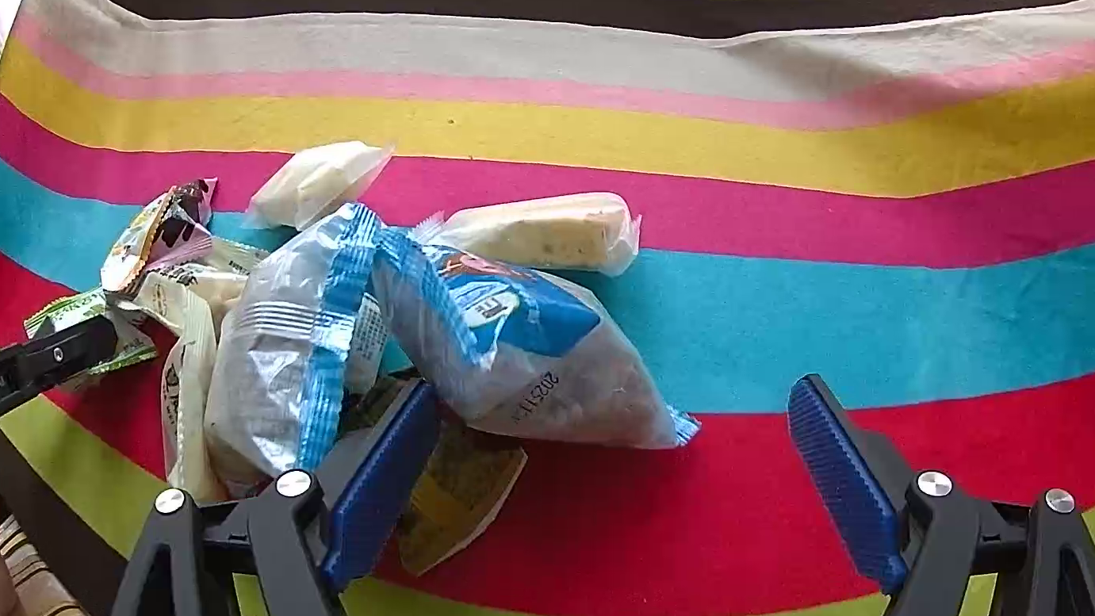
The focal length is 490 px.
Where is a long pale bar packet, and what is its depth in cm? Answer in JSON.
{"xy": [549, 235], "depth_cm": 15.2}
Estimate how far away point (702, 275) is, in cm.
18.6
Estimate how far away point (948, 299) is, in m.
0.184
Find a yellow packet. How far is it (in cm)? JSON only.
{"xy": [462, 496], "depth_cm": 11.7}
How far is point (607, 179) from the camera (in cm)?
21.4
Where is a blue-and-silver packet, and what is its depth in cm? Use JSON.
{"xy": [534, 353], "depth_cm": 10.8}
